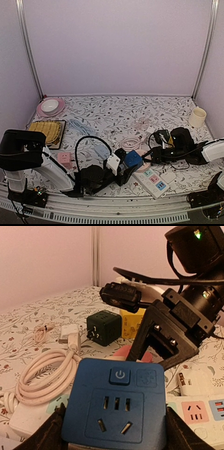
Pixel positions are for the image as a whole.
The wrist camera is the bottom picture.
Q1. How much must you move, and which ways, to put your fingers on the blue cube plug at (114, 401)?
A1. Go 0.001 m to the right, 0.017 m up and 0.001 m back.

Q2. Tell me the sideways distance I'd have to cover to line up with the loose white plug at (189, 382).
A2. 0.122 m to the right.

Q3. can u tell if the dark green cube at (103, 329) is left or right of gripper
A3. The dark green cube at (103, 329)? left.

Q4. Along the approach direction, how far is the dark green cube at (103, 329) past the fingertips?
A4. Approx. 0.227 m.

